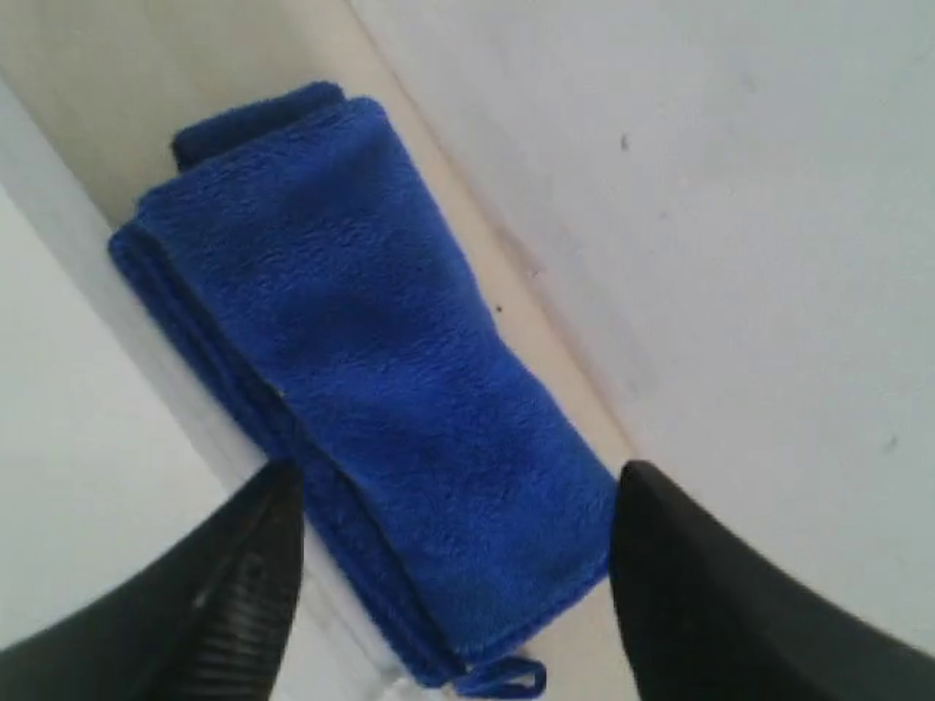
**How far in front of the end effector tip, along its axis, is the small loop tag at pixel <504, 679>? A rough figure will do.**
6 cm

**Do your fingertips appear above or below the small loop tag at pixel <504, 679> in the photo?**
above

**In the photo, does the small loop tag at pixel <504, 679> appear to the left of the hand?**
no

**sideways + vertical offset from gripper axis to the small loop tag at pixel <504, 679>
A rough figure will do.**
right by 1 cm; down by 10 cm

